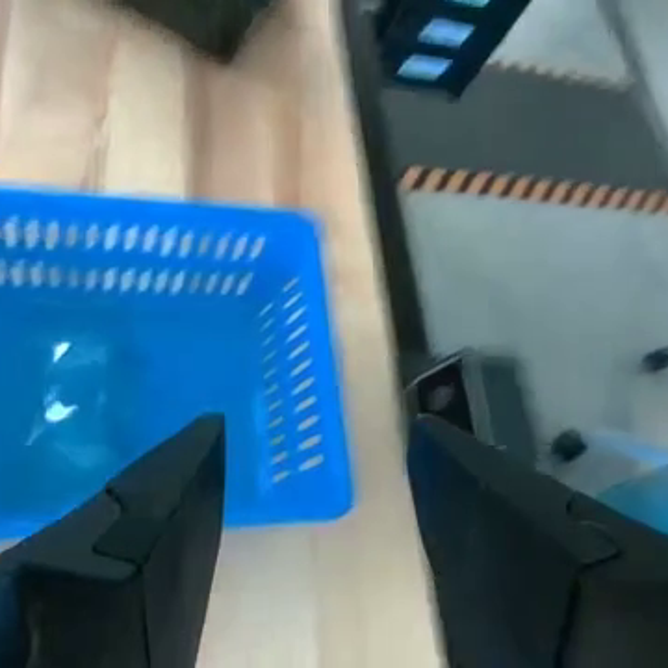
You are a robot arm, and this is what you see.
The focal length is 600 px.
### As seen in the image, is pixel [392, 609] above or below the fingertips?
below

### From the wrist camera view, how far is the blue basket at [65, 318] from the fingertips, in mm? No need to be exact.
178

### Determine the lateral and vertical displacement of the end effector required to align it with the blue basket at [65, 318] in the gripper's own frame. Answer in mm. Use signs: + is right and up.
[-99, -23]

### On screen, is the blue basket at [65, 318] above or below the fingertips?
above

